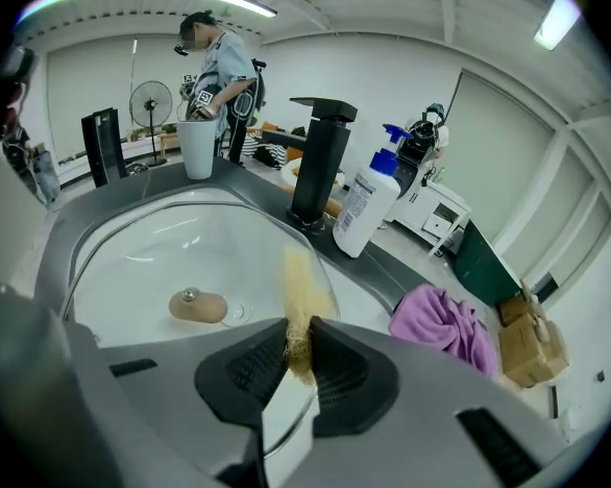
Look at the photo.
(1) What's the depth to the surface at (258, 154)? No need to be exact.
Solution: 262 cm
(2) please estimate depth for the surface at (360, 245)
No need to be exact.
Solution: 20 cm
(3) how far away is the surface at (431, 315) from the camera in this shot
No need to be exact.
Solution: 16 cm
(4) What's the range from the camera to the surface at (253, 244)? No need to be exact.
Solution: 22 cm
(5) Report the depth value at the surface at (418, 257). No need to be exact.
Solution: 168 cm
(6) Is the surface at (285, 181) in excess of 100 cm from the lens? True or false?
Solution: True
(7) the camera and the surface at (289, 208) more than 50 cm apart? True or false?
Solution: False
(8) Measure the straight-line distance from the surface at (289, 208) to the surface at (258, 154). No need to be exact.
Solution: 298 cm
